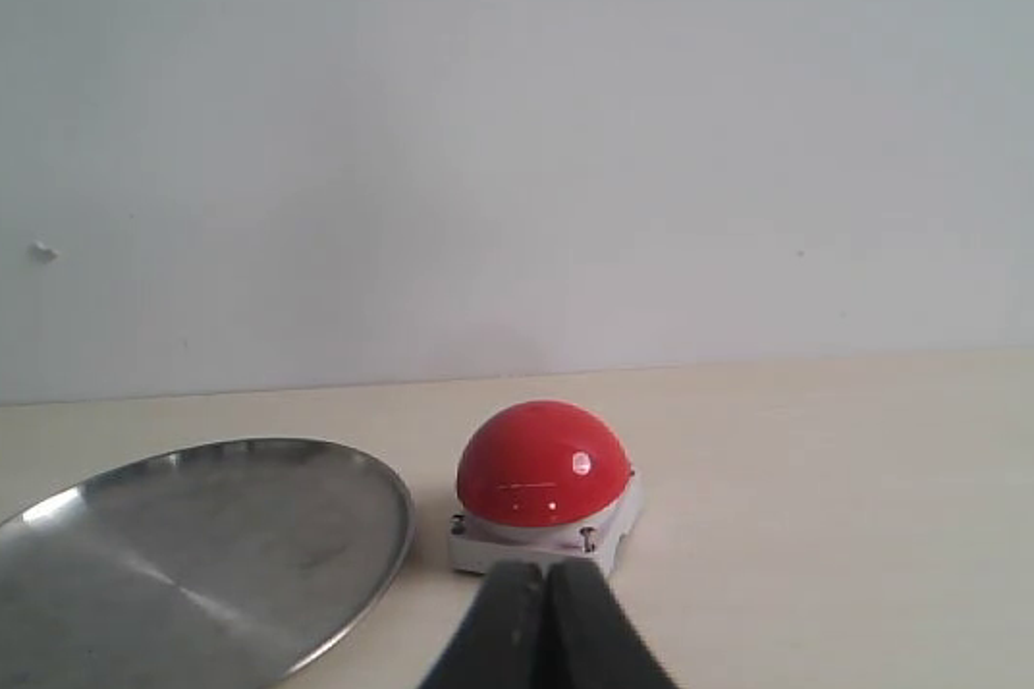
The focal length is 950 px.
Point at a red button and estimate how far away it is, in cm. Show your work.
Position in the image: (544, 462)
Edge pixels: (460, 464), (629, 464)
Size in pixels = 629 - 460 = 169 px
Physical size ~ 8.7 cm
Distance from the camera = focal length * physical size / size in pixels = 950 * 8.7 / 169 = 48.9 cm
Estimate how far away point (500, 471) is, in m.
0.47
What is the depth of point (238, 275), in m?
0.71
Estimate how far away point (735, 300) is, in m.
0.67
